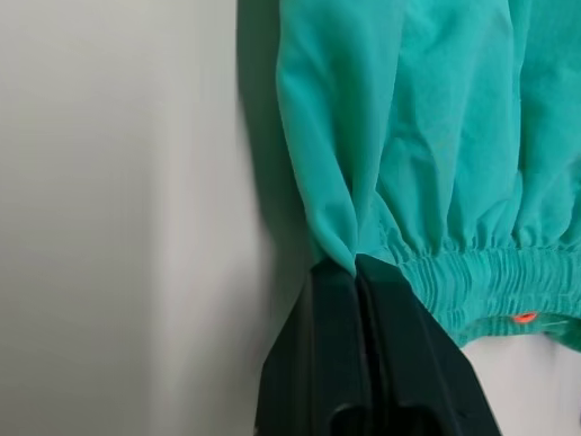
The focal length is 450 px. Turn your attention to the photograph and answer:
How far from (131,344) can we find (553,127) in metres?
0.139

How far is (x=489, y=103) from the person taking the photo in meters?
0.120

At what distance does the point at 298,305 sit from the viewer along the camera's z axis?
7.3 centimetres

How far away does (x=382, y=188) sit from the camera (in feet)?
0.340

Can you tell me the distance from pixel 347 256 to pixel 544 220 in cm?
9.9

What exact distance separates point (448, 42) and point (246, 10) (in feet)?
0.163

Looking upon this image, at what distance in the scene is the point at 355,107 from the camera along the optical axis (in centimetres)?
8.3

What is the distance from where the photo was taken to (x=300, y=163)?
82 millimetres

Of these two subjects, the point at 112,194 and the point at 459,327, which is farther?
the point at 459,327

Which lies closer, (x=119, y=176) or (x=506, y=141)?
(x=119, y=176)

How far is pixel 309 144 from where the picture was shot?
81 millimetres

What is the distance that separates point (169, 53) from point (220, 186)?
26 millimetres

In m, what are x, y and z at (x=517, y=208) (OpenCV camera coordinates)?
(0.071, -0.003, 0.137)

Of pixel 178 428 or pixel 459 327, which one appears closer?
pixel 178 428

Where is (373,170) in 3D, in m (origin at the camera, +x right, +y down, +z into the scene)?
(0.016, -0.009, 0.087)

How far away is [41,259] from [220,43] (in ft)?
0.163

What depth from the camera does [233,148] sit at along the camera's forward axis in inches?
3.55

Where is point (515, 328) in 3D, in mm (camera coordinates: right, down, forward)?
(76, 37, 147)

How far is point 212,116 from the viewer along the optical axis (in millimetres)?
86

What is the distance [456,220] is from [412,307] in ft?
0.185

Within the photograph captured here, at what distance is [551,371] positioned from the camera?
0.865 feet
